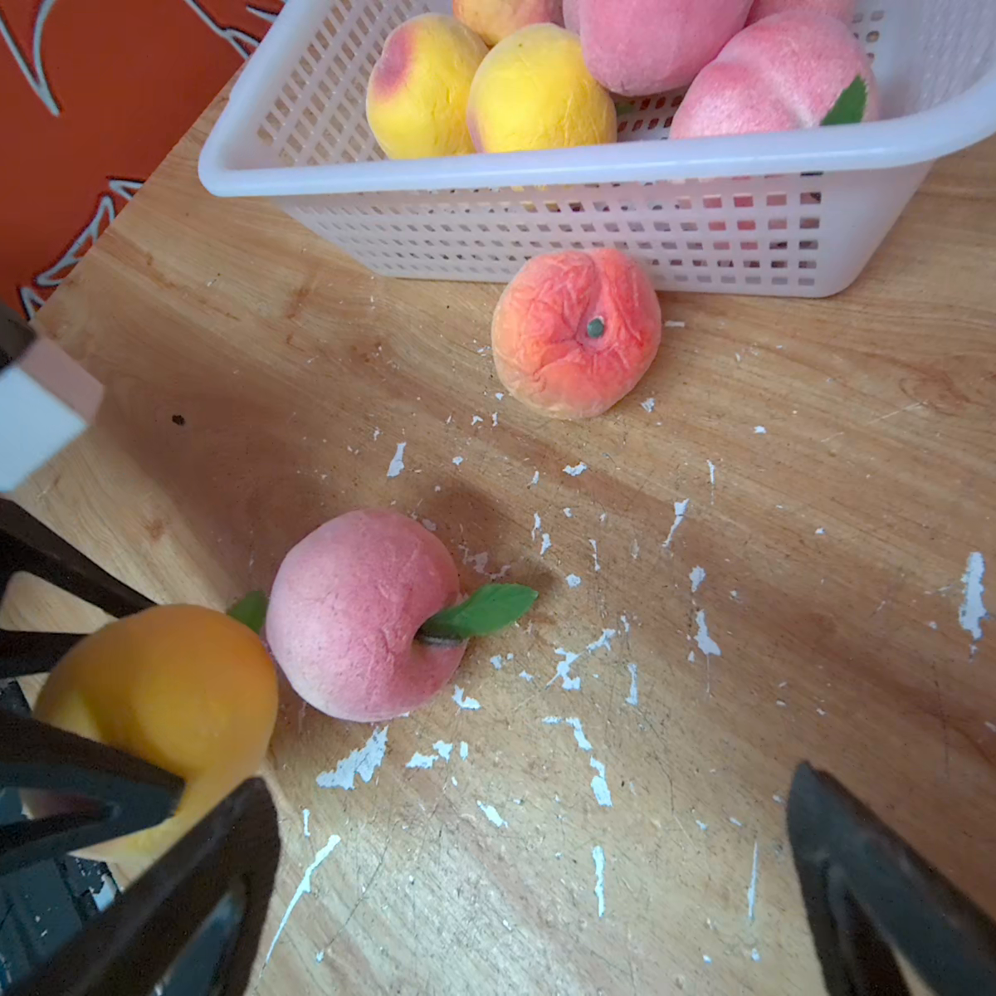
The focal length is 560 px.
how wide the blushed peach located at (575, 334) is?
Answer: Approx. 6.9 cm.
